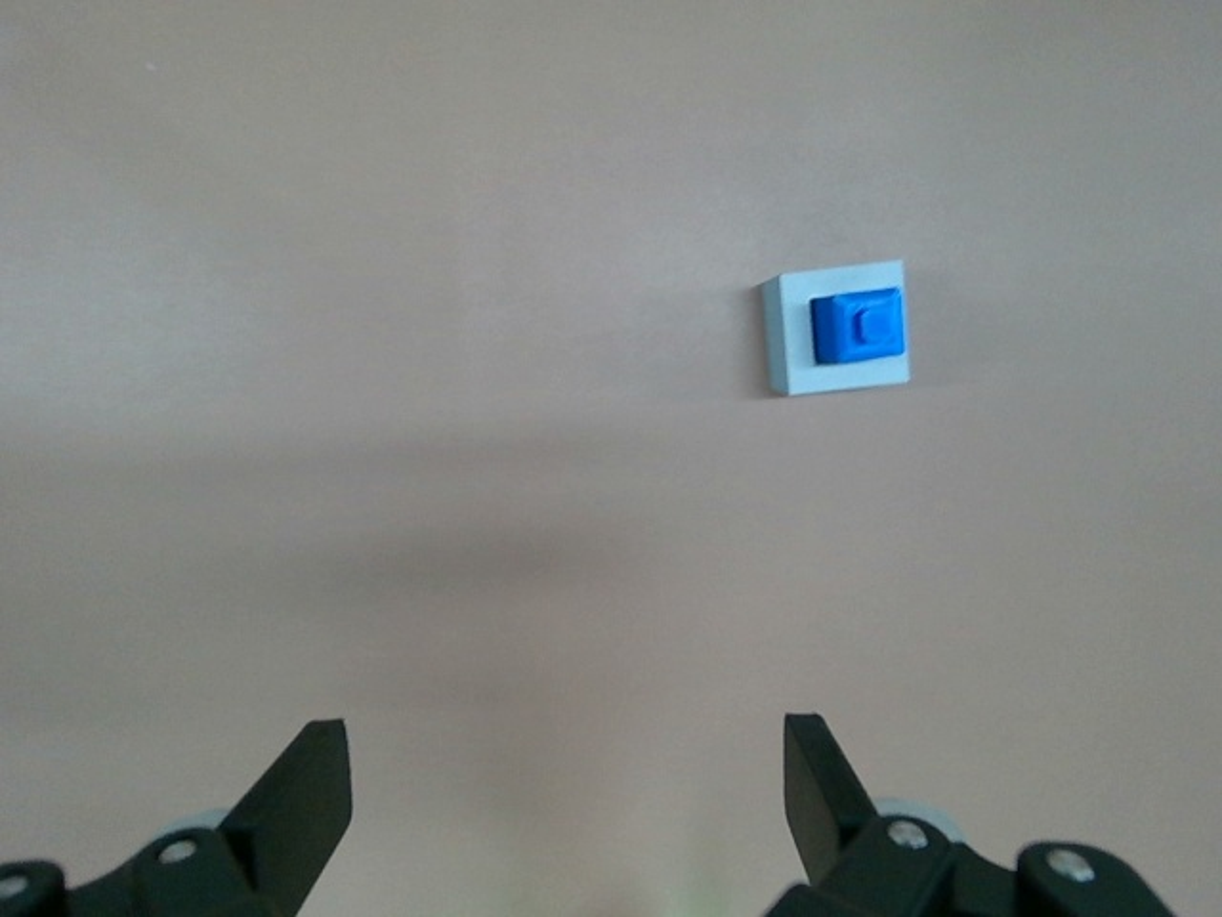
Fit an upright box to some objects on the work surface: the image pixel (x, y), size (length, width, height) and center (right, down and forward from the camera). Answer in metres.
1. light blue square block: [793, 371], [0.099, 0.091, 0.080], [0.174, -0.102, 0.588] m

